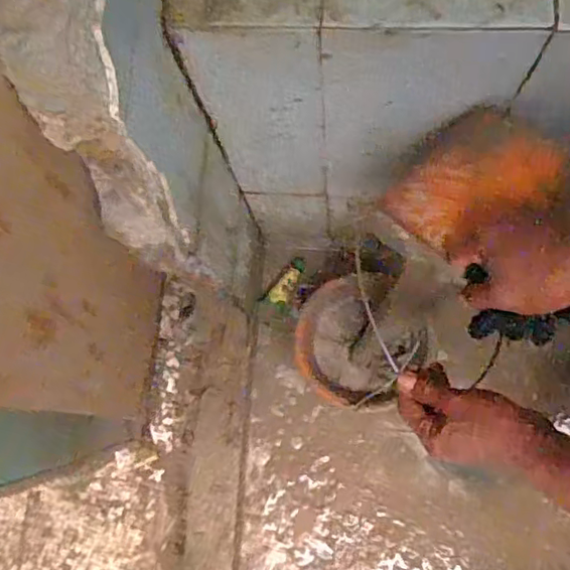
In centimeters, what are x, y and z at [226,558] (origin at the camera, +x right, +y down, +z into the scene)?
(-10.6, 49.3, 108.6)

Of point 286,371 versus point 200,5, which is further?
point 286,371

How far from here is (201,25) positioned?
1.773 feet

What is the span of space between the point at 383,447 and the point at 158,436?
0.460 meters

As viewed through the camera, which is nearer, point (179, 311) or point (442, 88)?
point (442, 88)

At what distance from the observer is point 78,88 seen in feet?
1.541

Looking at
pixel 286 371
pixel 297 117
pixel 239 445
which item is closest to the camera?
pixel 297 117

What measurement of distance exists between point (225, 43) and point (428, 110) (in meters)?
0.234

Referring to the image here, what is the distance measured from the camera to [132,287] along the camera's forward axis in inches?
48.99

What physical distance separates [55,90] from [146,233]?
208 millimetres

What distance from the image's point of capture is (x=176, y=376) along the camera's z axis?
127.2 cm

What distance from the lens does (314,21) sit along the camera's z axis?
0.530 m

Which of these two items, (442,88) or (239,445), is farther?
(239,445)

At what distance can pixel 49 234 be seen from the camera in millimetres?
1183

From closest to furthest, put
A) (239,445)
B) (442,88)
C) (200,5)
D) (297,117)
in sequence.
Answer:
(200,5) → (442,88) → (297,117) → (239,445)

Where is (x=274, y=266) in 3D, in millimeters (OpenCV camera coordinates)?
(-22, -40, 1280)

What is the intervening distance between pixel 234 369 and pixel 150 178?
669 mm

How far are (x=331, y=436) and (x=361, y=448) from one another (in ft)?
0.206

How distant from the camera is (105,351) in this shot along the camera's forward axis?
49.22 inches

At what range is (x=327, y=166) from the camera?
84.2cm

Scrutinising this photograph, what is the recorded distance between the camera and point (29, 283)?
1.202m

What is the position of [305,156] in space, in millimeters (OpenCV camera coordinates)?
(28, -173, 811)

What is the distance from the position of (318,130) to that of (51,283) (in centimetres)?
72.2
